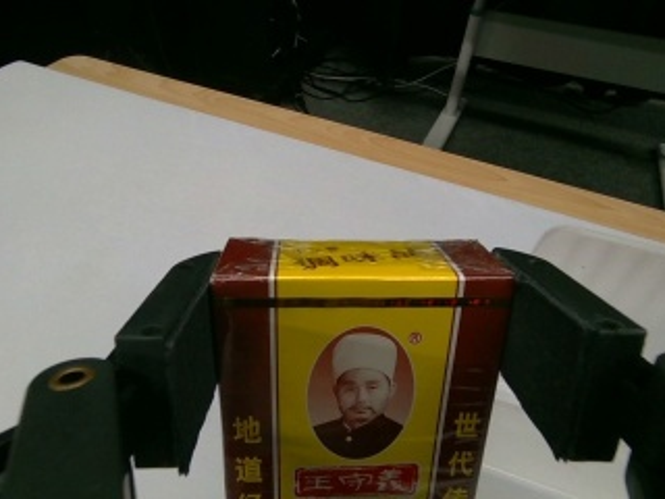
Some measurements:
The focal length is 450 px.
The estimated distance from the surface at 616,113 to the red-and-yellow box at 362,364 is 86 inches.
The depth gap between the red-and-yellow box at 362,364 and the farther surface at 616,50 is 53 inches.
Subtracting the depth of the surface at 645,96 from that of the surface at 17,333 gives -64 inches.
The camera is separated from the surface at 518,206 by 15 inches.
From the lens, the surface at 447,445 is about 4 inches away.
